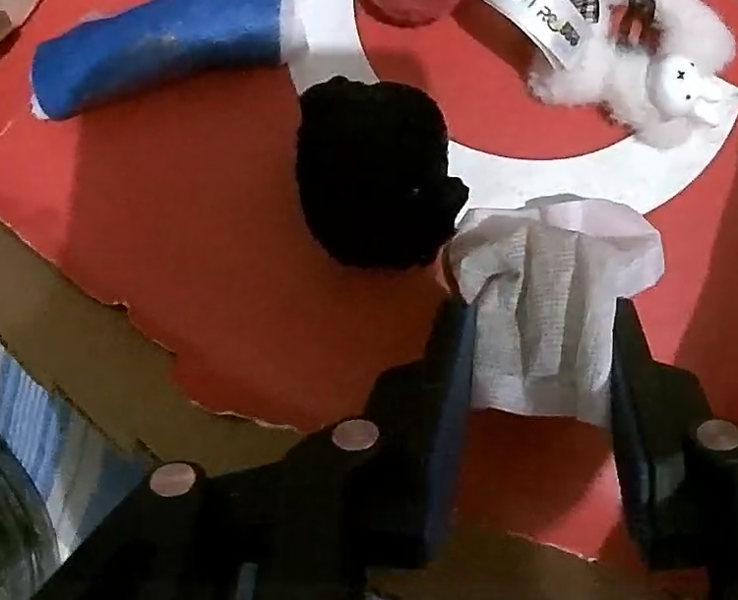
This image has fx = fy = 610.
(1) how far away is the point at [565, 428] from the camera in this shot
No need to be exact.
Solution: Approx. 13 centimetres
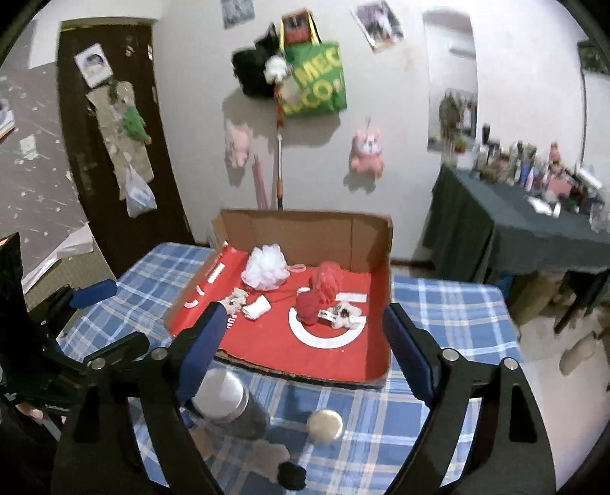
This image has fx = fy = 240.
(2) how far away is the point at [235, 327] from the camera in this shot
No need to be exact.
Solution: Approx. 40 centimetres
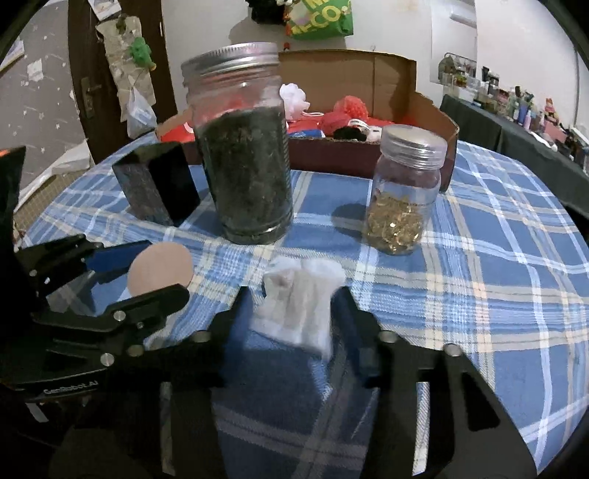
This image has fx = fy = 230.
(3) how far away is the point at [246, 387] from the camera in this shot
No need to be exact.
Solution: Approx. 9 centimetres
